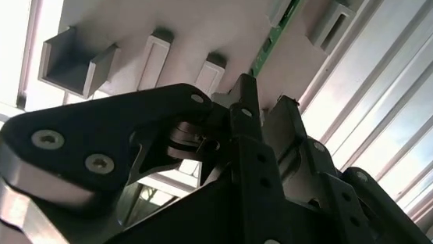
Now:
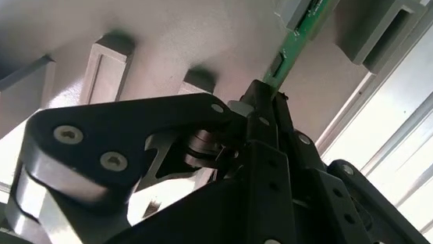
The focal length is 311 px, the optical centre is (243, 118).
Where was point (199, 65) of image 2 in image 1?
[216, 50]
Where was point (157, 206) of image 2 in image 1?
hidden
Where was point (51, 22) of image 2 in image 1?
[120, 22]
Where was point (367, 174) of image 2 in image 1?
[333, 129]
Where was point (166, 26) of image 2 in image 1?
[195, 24]
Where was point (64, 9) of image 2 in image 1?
[129, 14]
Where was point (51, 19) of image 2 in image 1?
[120, 20]
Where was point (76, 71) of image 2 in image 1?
[134, 55]
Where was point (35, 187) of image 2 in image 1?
on the gripper
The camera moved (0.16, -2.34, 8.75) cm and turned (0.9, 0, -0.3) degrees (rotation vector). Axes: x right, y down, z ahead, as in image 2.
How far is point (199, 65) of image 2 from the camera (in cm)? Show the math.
In image 1: (216, 50)
Lens distortion: small
Without the rotation = (216, 50) rotated by (-0.9, 0, 0.3) degrees = (216, 55)
Parallax in x = 216 - 199 = 17 px
Pixels from centre = 216 - 243 = -27 px
Depth = (focal length * move right - pixels from centre * move ahead) / parallax = (311 * 0.16 - (-27) * 8.75) / 17 = (49.76 - (-236.25)) / 17 = 286.01 / 17 = 16.8 cm
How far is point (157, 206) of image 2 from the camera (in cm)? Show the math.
In image 1: hidden, so can't triangulate
Depth ≈ 23.7 cm
